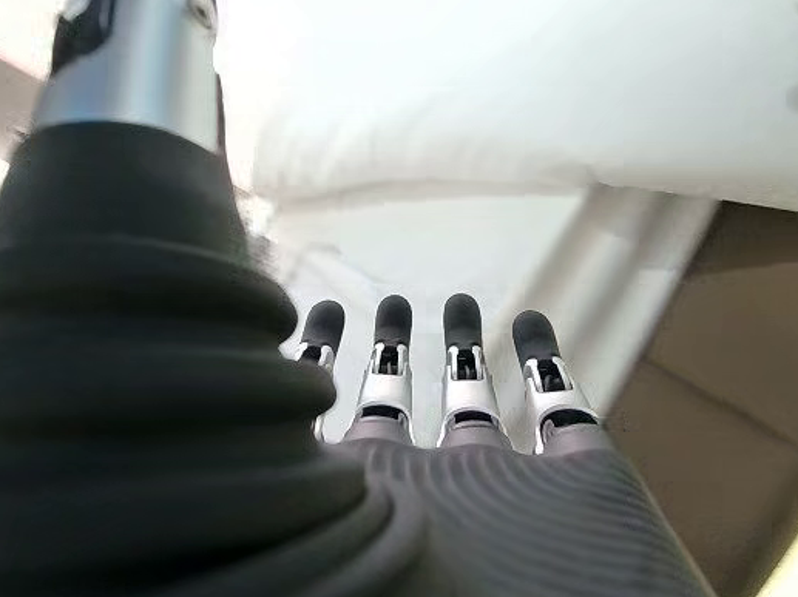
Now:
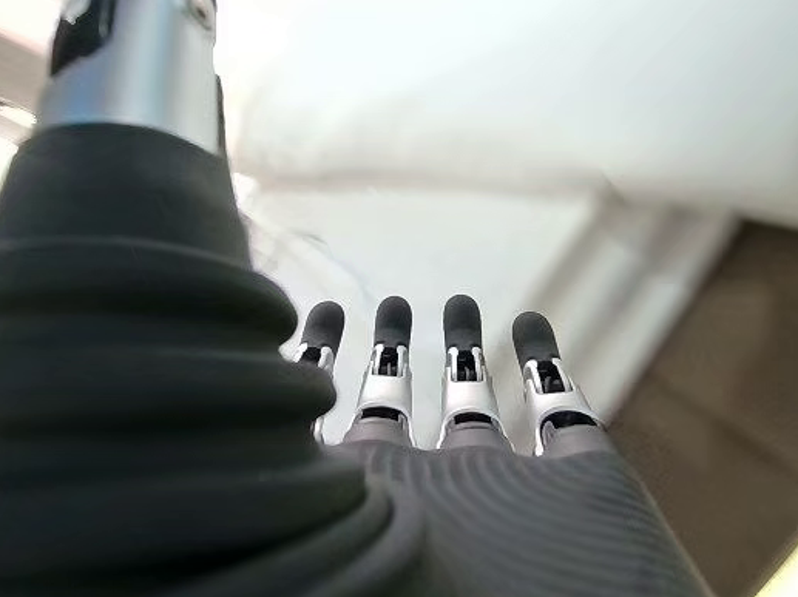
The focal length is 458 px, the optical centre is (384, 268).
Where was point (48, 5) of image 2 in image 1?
hidden
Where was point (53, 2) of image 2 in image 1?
hidden
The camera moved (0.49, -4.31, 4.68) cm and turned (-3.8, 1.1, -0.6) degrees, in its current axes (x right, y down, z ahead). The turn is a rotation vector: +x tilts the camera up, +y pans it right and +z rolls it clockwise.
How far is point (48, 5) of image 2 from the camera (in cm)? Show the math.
Same point in image 1: hidden, so can't triangulate
Depth ≈ 245.6 cm
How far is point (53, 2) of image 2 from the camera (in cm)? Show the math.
Same point in image 1: hidden, so can't triangulate
Depth ≈ 245.0 cm
